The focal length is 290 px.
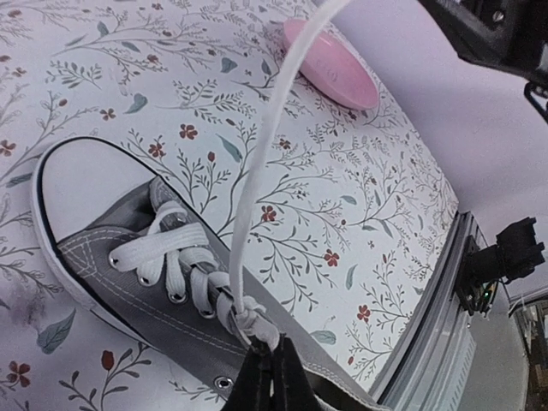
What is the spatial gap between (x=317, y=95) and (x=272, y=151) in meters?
0.156

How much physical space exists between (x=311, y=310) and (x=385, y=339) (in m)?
0.102

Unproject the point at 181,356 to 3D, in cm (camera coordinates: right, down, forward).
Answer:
(-4.2, 7.3, 12.0)

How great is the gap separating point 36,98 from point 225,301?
0.203 meters

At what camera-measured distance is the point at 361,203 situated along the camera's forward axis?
0.328 metres

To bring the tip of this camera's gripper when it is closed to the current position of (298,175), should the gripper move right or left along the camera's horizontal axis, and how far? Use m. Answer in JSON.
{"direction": "right", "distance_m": 0.026}

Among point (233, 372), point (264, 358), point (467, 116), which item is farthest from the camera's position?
point (467, 116)

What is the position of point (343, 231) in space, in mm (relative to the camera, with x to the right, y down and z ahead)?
(73, 30, 287)

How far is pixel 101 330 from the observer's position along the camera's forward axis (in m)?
0.135

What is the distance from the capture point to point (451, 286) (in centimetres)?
38.3

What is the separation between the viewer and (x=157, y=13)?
280 millimetres

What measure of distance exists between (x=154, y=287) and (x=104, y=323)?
0.056 meters

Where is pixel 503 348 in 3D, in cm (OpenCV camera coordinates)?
(51.0, 32.1, 44.3)

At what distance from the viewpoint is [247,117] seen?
281 millimetres

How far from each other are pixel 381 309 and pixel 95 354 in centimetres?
25.5

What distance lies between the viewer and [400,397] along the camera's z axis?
231 millimetres

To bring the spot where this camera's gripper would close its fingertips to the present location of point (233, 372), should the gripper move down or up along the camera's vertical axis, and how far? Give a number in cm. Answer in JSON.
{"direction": "down", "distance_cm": 2.7}

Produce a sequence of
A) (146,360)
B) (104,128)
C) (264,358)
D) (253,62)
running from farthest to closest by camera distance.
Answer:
1. (253,62)
2. (104,128)
3. (146,360)
4. (264,358)

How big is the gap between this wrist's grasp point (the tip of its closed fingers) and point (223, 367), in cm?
4.2

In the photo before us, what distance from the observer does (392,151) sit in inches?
17.65

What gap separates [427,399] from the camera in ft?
0.817

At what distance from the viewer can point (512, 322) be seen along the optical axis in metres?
0.534

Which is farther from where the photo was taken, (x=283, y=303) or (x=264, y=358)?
(x=283, y=303)

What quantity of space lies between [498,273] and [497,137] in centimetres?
31.4

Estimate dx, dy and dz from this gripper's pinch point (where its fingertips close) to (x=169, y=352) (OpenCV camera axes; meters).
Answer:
(-0.049, 0.020, 0.027)

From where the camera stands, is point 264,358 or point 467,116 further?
point 467,116

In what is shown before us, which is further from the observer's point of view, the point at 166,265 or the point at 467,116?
the point at 467,116
